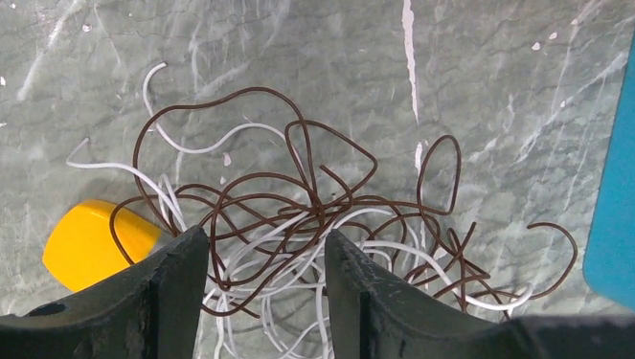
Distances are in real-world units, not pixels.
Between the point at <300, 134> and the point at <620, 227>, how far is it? Approx. 18.1 cm
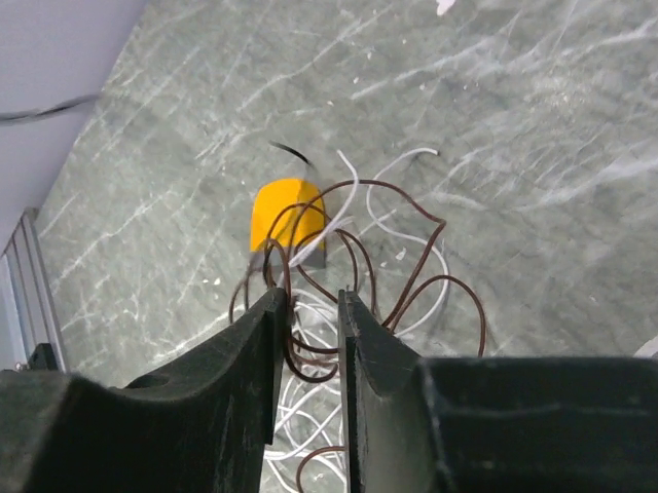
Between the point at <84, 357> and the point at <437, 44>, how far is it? Approx. 39.8 cm
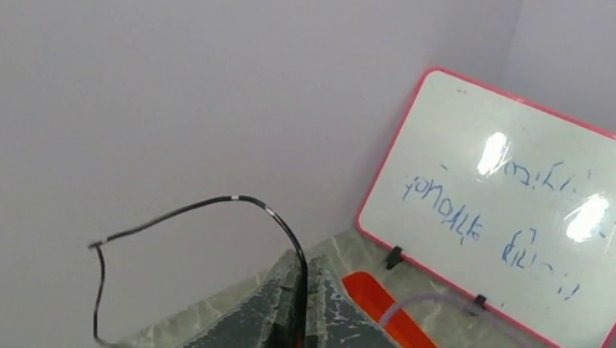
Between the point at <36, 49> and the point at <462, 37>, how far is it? Approx. 62.3 cm
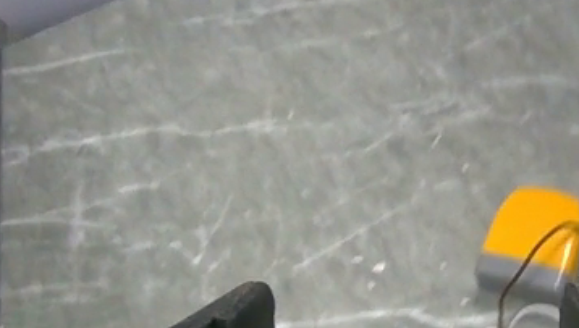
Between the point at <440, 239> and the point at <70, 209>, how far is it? Approx. 23.4 cm
